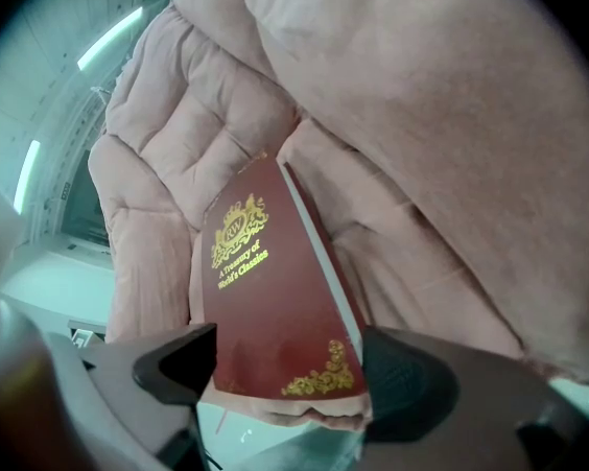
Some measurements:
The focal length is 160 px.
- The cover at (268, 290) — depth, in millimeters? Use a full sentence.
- As far as I can tell, the cover at (268, 290) is 118mm from the camera.
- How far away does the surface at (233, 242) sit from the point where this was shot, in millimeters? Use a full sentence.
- Along the camera's viewing axis, the surface at (233, 242) is 165mm out.
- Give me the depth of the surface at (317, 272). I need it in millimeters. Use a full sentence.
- The estimated depth of the surface at (317, 272) from the camera is 98mm.
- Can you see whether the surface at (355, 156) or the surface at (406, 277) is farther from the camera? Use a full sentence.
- Measured from the camera, the farther of the surface at (355, 156) and the surface at (406, 277) is the surface at (355, 156).
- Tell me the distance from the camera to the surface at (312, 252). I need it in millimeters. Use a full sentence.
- The image puts the surface at (312, 252) at a depth of 112mm.
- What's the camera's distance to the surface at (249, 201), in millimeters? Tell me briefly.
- The depth of the surface at (249, 201) is 173mm.
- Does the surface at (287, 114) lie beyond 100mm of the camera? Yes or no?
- Yes
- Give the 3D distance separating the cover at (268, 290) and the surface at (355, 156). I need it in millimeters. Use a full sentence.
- The real-world distance between the cover at (268, 290) and the surface at (355, 156) is approximately 143mm.
